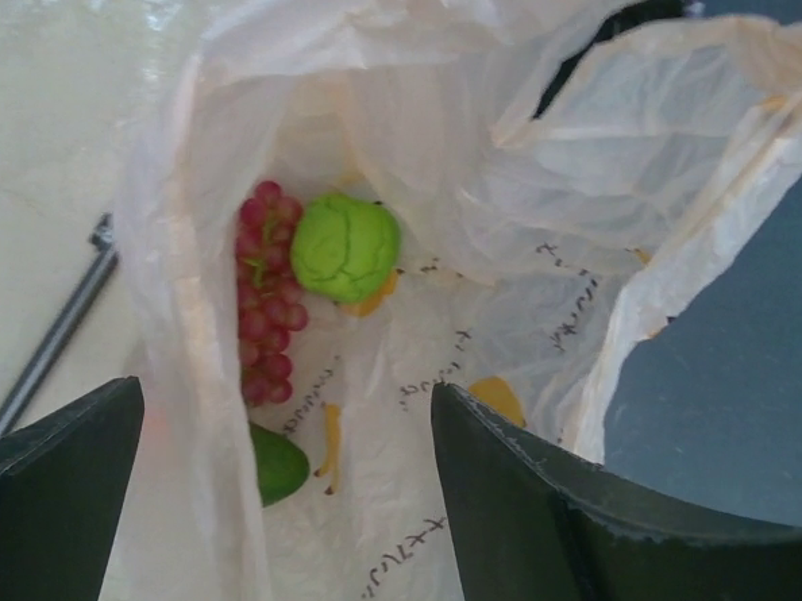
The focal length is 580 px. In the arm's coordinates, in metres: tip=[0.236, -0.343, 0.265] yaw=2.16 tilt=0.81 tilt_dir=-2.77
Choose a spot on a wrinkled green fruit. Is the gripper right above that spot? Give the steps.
Wrinkled green fruit: pixel (347, 234)
Going straight down, the gripper lands at: (215, 315)
Gap right in the picture ≈ 0.071 m
Gap up in the picture ≈ 0.052 m
Picture right, in the arm's axes = (cos(yaw), sin(yaw)) = (cos(2.16), sin(2.16)) = (-0.556, 0.831)
Picture up, in the arm's axes = (-sin(yaw), cos(yaw)) = (-0.831, -0.556)
Move = gap right × picture right + gap up × picture up = 0.071 × (-0.556, 0.831) + 0.052 × (-0.831, -0.556) = (-0.083, 0.030) m
Goal = tip + move = (0.236, -0.343) + (-0.083, 0.030) = (0.153, -0.313) m
Distance to move = √((-0.083)² + 0.030²) = 0.088 m
Lined up (within 0.02 m)? 0.088 ≥ 0.02, so no
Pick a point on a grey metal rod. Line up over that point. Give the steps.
Grey metal rod: pixel (89, 286)
Going straight down, the gripper lands at: (215, 315)
Gap right in the picture ≈ -0.078 m
Gap up in the picture ≈ 0.021 m
Picture right, in the arm's axes = (cos(yaw), sin(yaw)) = (cos(2.16), sin(2.16)) = (-0.556, 0.831)
Picture up, in the arm's axes = (-sin(yaw), cos(yaw)) = (-0.831, -0.556)
Move = gap right × picture right + gap up × picture up = -0.078 × (-0.556, 0.831) + 0.021 × (-0.831, -0.556) = (0.026, -0.076) m
Goal = tip + move = (0.236, -0.343) + (0.026, -0.076) = (0.262, -0.419) m
Distance to move = √(0.026² + (-0.076)²) = 0.080 m
Lined up already (within 0.02 m)? 0.080 ≥ 0.02, so no
